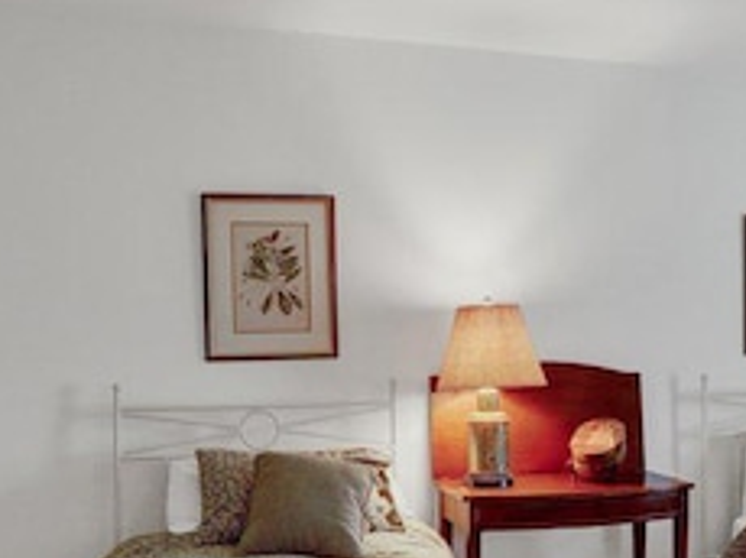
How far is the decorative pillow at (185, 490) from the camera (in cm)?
354.9
